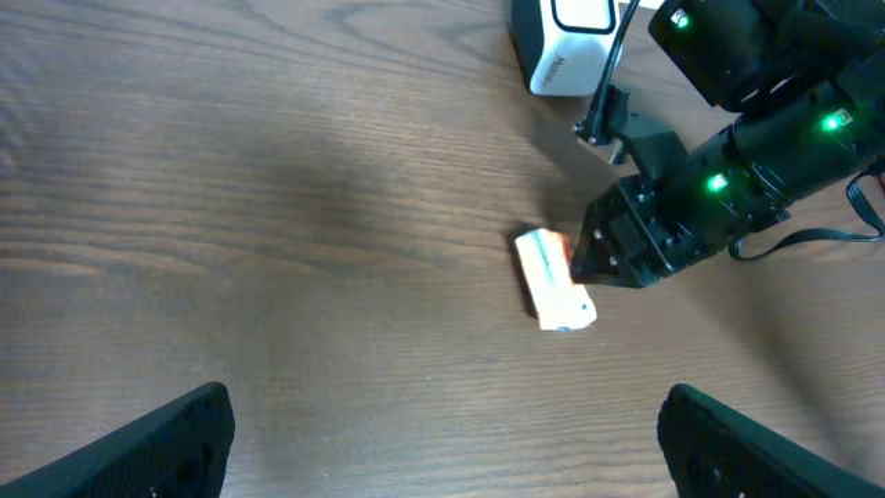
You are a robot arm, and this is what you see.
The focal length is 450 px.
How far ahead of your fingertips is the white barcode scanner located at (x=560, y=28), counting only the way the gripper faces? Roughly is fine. About 38 cm.
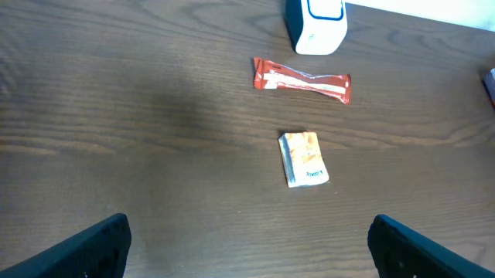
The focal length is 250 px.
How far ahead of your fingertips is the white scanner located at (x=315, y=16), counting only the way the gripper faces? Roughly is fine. About 38 cm.
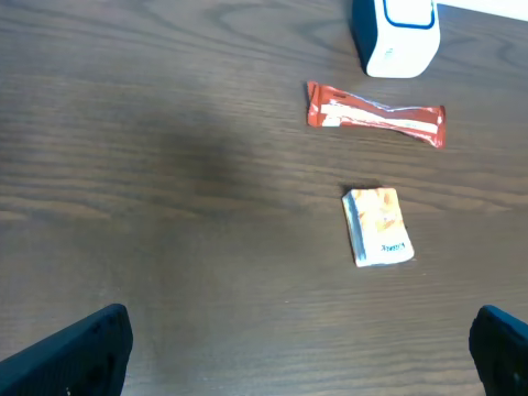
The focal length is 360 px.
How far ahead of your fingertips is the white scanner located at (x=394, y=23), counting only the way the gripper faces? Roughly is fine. About 38 cm.
